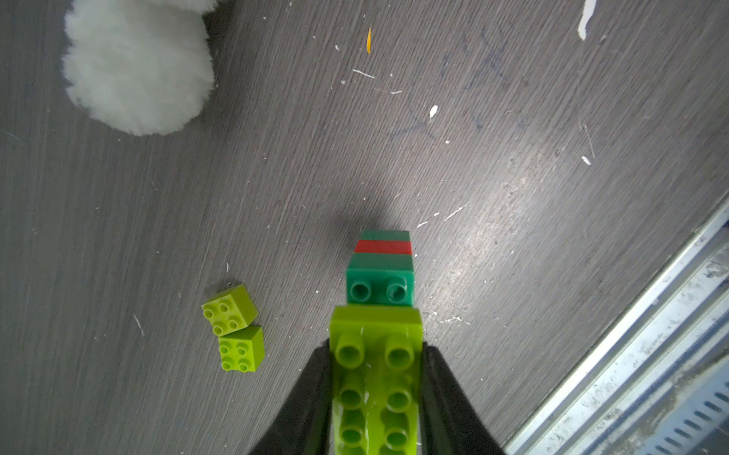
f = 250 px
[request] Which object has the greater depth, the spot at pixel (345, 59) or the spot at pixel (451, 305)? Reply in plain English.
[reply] In this photo, of the spot at pixel (345, 59) and the spot at pixel (451, 305), the more distant one is the spot at pixel (451, 305).
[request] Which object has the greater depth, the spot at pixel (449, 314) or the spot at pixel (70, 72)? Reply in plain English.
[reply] In this photo, of the spot at pixel (449, 314) and the spot at pixel (70, 72), the more distant one is the spot at pixel (449, 314).
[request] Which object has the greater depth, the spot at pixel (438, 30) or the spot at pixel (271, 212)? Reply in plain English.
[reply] In this photo, of the spot at pixel (438, 30) and the spot at pixel (271, 212), the more distant one is the spot at pixel (271, 212).
